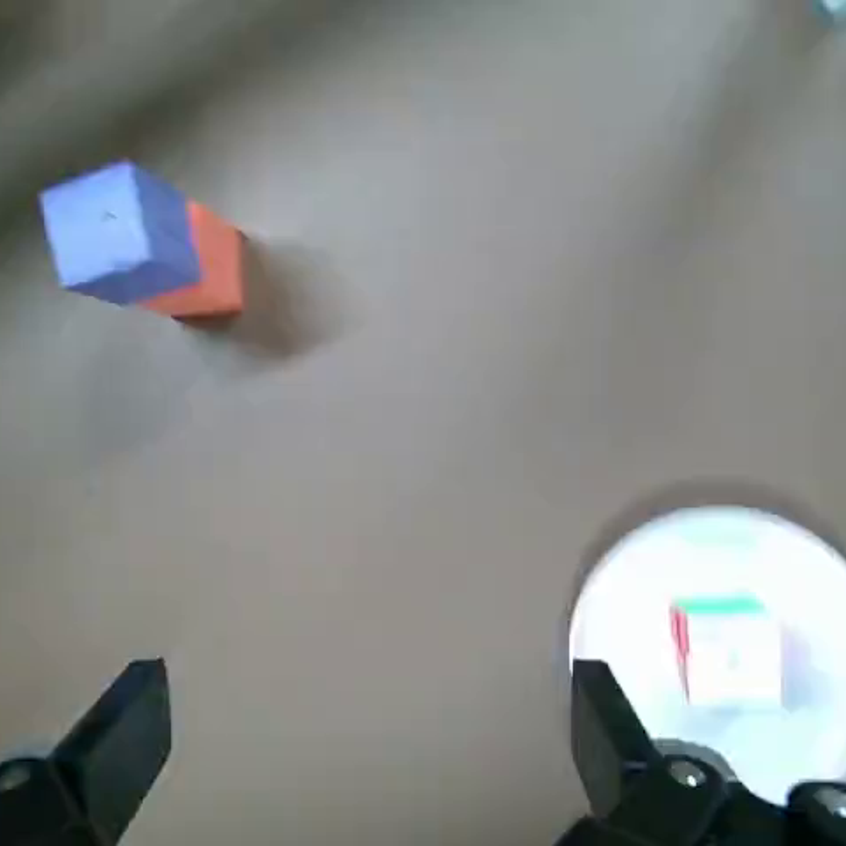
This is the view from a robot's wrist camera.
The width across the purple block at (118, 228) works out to 80 millimetres.
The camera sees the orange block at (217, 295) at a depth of 463 millimetres.
